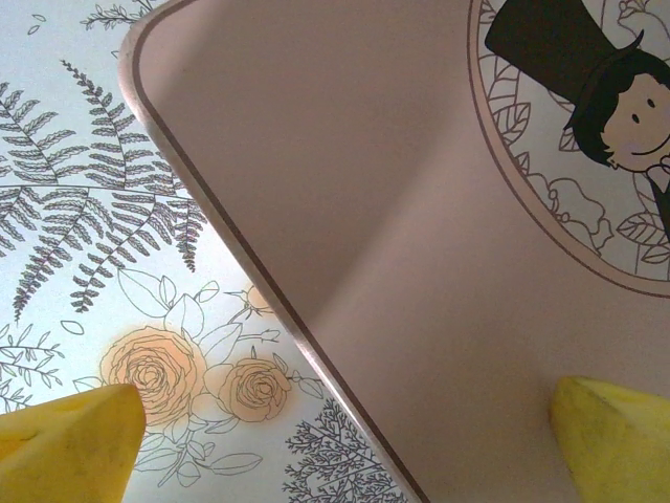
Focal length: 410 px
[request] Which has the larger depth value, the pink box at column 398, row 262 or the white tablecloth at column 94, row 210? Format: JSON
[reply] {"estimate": "white tablecloth"}
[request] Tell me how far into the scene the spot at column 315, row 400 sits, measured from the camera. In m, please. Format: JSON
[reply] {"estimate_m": 0.170}
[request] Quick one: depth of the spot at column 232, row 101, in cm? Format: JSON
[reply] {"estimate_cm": 8.7}
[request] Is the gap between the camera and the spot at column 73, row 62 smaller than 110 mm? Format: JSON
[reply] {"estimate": false}
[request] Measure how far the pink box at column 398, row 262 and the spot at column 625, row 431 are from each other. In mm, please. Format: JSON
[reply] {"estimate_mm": 51}
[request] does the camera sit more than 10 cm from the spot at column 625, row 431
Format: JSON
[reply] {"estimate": false}
